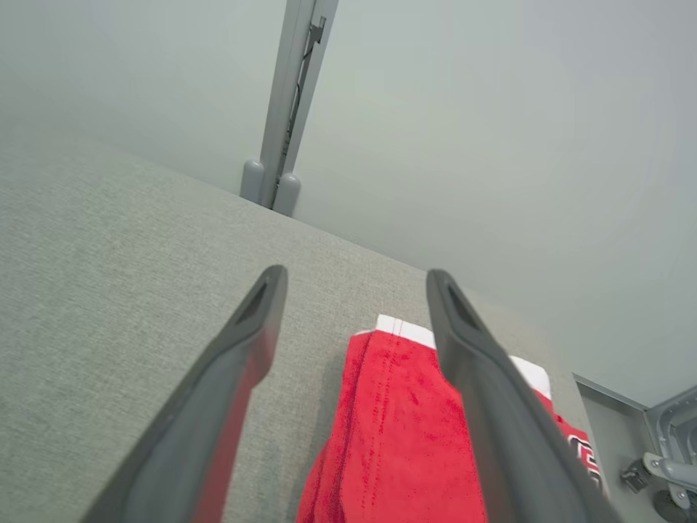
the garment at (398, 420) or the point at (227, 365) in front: the point at (227, 365)
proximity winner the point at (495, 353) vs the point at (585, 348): the point at (495, 353)
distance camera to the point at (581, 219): 57.5 centimeters
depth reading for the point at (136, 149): 68.8 centimeters
